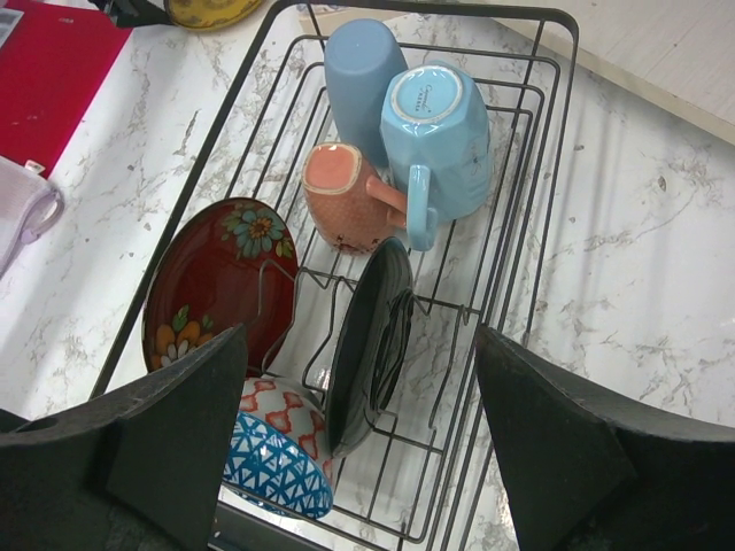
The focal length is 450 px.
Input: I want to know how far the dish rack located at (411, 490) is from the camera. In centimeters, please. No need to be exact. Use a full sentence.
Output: Measured from the camera, the dish rack located at (411, 490) is 34cm away.
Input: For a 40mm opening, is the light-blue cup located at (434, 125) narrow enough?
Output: No
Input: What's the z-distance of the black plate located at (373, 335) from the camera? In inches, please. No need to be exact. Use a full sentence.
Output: The black plate located at (373, 335) has a depth from the camera of 10in.
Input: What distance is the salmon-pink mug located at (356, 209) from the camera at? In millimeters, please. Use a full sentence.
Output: The z-distance from the camera to the salmon-pink mug located at (356, 209) is 328mm.
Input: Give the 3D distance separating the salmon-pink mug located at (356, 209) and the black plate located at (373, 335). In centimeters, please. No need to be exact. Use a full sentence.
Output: The distance of the salmon-pink mug located at (356, 209) from the black plate located at (373, 335) is about 11cm.
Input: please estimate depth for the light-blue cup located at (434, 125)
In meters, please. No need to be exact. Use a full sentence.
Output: The range from the camera to the light-blue cup located at (434, 125) is 0.29m.
